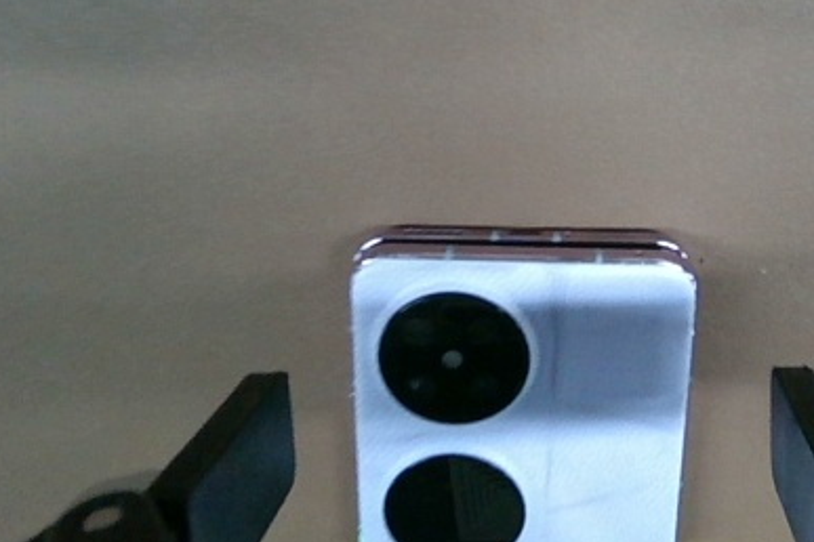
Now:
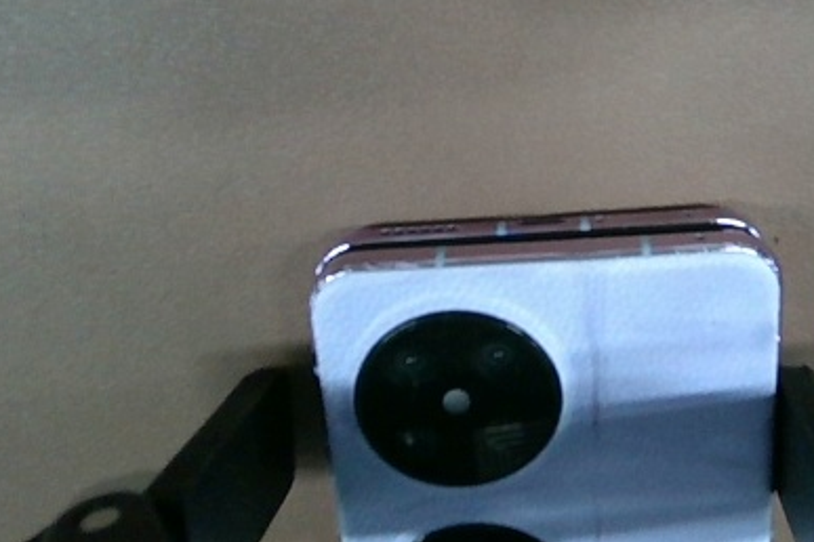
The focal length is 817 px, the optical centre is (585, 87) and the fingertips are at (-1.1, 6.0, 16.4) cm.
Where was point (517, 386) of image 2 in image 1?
[497, 352]
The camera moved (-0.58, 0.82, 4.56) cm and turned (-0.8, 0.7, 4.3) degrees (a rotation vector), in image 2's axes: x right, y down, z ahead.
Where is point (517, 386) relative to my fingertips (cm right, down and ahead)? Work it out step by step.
In image 1: (497, 352)
Lens distortion: small
Without the rotation = (497, 352) rotated by (0.8, -0.7, -4.3) degrees = (507, 346)
Parallax in y = 346 - 386 = -40 px
Pixels from centre = 346 - 87 = 259 px
Depth = (focal length · move down - pixels from centre · move ahead) / parallax = (817 · 0.82 - 259 · 4.56) / (-40) = (669.94 - 1181.04) / (-40) = -511.1 / (-40) = 12.8 cm
Right of the camera = (x - centre x) · depth / focal length = (517 - 585) · 12.8 / 817 = -1.1 cm
Down from the camera = (y - centre y) · depth / focal length = (386 - 87) · 12.8 / 817 = 4.7 cm
Offset = (right, down, depth) - fingertips = (-1.1, 4.7, 12.8) - (-1.1, 6.0, 16.4) = (0.0, -1.3, -3.6) cm
Would the fingertips close on that exact spot? maybe
